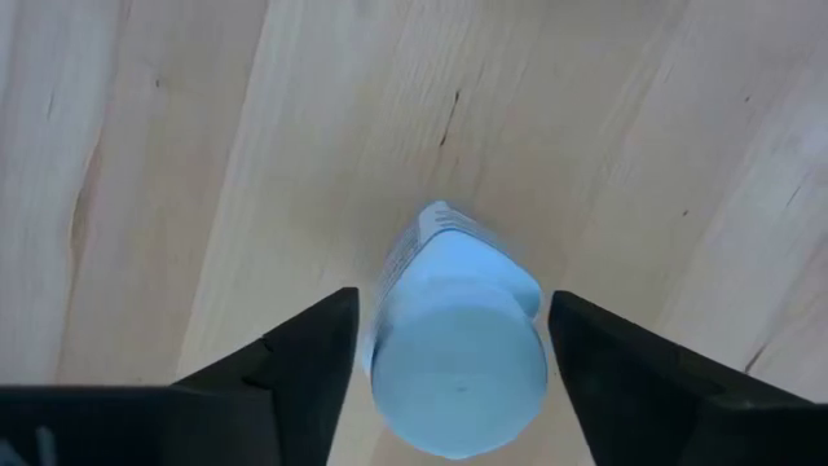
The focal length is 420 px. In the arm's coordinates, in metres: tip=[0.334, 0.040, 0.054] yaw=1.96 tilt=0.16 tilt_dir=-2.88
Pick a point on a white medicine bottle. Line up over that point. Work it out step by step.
White medicine bottle: at (461, 369)
Where the gripper would land: (456, 310)
Gap right in the image ≈ -0.001 m
Gap up in the image ≈ -0.006 m
Image right, in the arm's axes = (cos(yaw), sin(yaw)) = (cos(1.96), sin(1.96)) = (-0.379, 0.925)
Image up, in the arm's axes = (-sin(yaw), cos(yaw)) = (-0.925, -0.379)
Move = gap right * image right + gap up * image up = -0.001 * (-0.379, 0.925) + (-0.006) * (-0.925, -0.379) = (0.006, 0.001) m
Target = tip + move = (0.334, 0.040) + (0.006, 0.001) = (0.340, 0.041) m
Length of the move = sqrt(0.006^2 + 0.001^2) = 0.006 m
Lined up before the move (within 0.02 m)? 0.006 < 0.02, so yes
